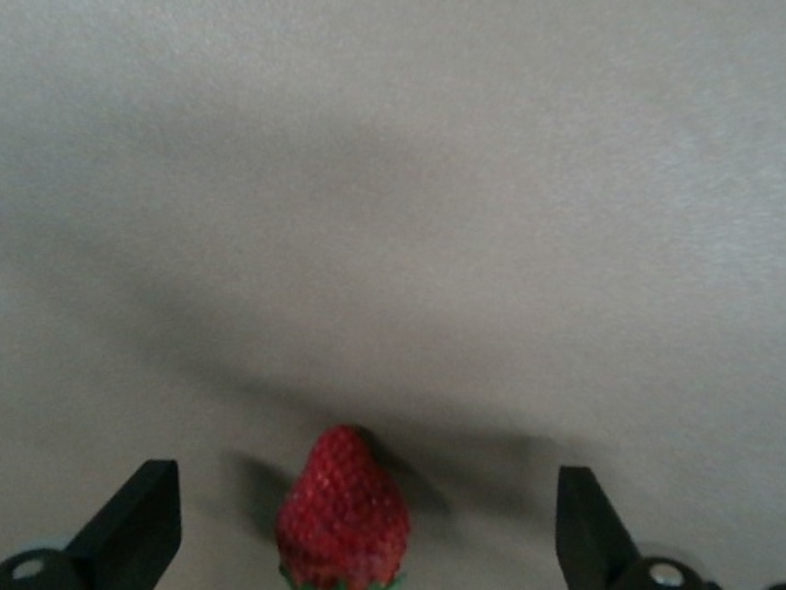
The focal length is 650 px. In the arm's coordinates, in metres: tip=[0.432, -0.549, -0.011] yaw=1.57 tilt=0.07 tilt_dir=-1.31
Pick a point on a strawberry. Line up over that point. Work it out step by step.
Strawberry: at (344, 516)
Where the gripper would land: (369, 501)
Error right in the image ≈ -0.003 m
Error up in the image ≈ 0.007 m (measured parallel to the ground, though from here the point appears below the landing spot)
Image right, in the arm's axes = (cos(yaw), sin(yaw)) = (cos(1.57), sin(1.57)) = (0.001, 1.000)
Image up, in the arm's axes = (-sin(yaw), cos(yaw)) = (-1.000, 0.001)
Move = error right · image right + error up · image up = -0.003 · (0.001, 1.000) + 0.007 · (-1.000, 0.001) = (-0.007, -0.003) m
Target = tip + move = (0.432, -0.549) + (-0.007, -0.003) = (0.425, -0.552) m
Distance to move = √((-0.007)² + (-0.003)²) = 0.008 m
Lined up before moving (within 0.02 m)? 0.008 < 0.02, so yes
